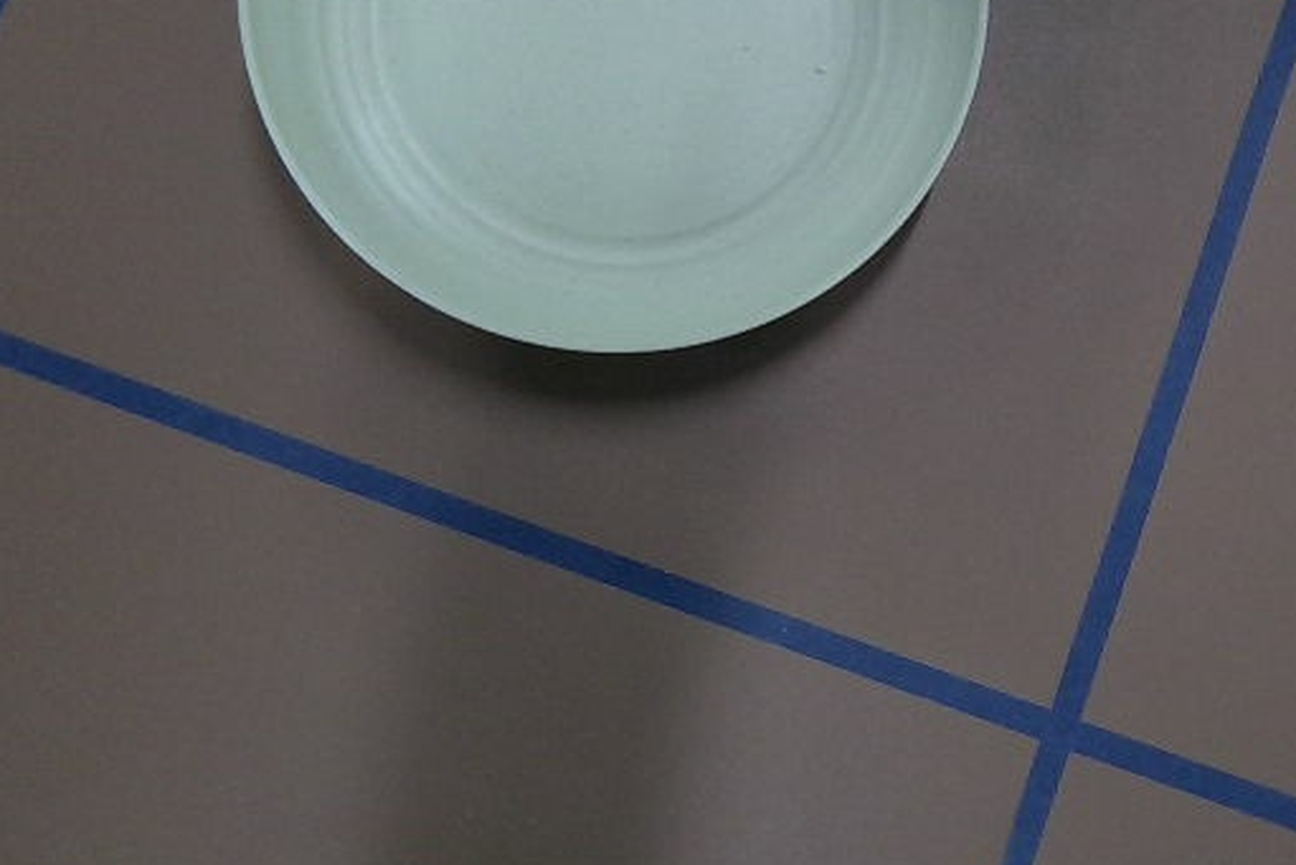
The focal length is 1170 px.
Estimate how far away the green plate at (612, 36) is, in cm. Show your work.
True size ≈ 22.5 cm
Opposite edges: (247, 54), (980, 54)
Size in the image = 980 - 247 = 733 px
Depth = focal length × true size / size in the image = 1170 × 22.5 / 733 = 35.9 cm
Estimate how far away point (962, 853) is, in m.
0.375
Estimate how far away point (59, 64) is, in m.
0.382
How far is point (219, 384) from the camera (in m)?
0.378
